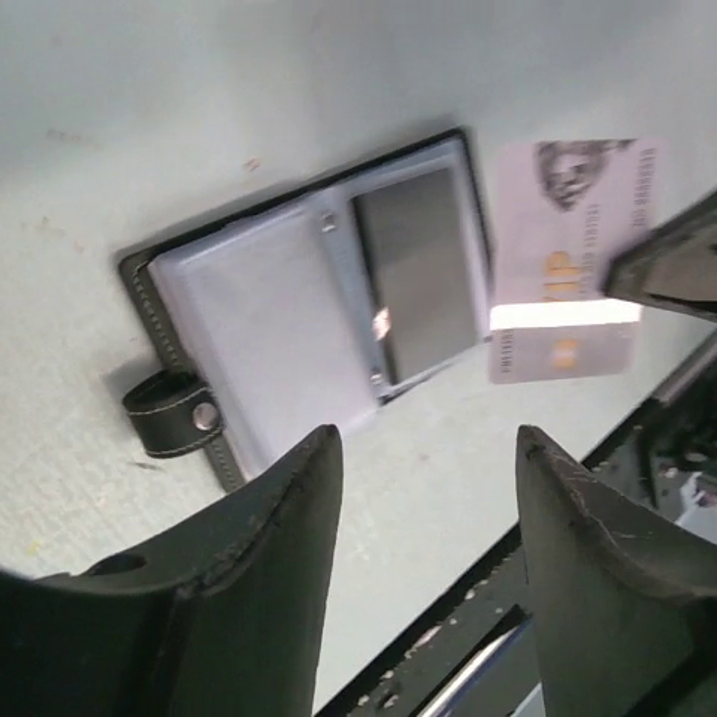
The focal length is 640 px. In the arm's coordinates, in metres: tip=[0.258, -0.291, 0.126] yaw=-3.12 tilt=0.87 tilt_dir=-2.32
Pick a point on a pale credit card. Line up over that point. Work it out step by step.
Pale credit card: pixel (572, 205)
Going straight down, the gripper lands at: (236, 343)
Error right in the picture ~ 0.083 m
Error up in the picture ~ 0.048 m
Picture right, in the arm's axes = (cos(yaw), sin(yaw)) = (cos(-3.12), sin(-3.12)) = (-1.000, -0.022)
Picture up, in the arm's axes = (-sin(yaw), cos(yaw)) = (0.022, -1.000)
Move = error right * picture right + error up * picture up = 0.083 * (-1.000, -0.022) + 0.048 * (0.022, -1.000) = (-0.082, -0.050) m
Target = tip + move = (0.258, -0.291) + (-0.082, -0.050) = (0.176, -0.341) m
Distance to move = sqrt((-0.082)**2 + (-0.050)**2) = 0.096 m
Lined up before the move (within 0.02 m)? 0.096 >= 0.02, so no
